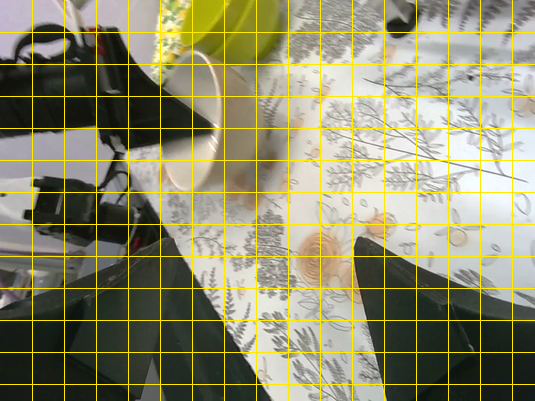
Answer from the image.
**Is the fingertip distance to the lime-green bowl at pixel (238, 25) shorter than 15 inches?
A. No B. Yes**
B

